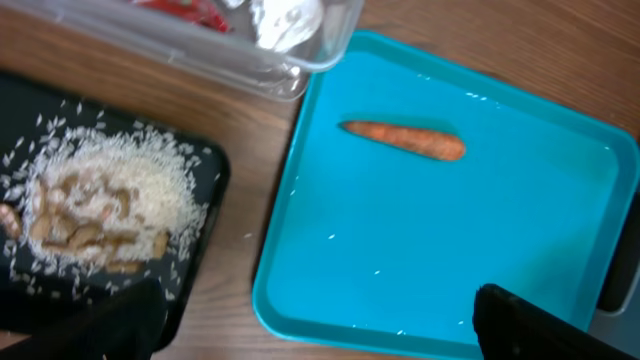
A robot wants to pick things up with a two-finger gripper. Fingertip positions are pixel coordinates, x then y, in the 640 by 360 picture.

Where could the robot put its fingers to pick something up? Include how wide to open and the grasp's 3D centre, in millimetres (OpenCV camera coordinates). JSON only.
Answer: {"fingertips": [[395, 158], [407, 115]], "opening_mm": 44, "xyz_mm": [80, -43, 321]}

